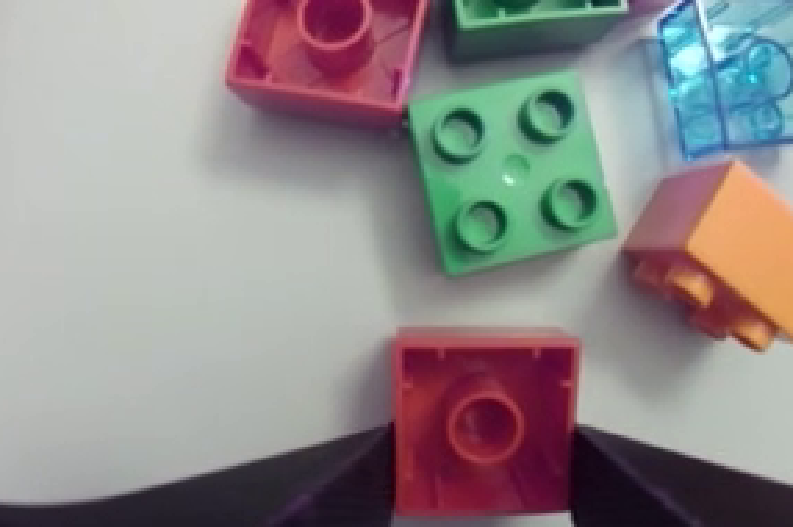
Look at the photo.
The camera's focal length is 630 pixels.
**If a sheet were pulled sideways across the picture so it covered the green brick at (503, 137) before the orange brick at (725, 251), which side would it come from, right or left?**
Left

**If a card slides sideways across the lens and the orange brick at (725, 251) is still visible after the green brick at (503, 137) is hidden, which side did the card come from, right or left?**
Left

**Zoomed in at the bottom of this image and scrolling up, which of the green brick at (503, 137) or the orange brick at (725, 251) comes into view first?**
The orange brick

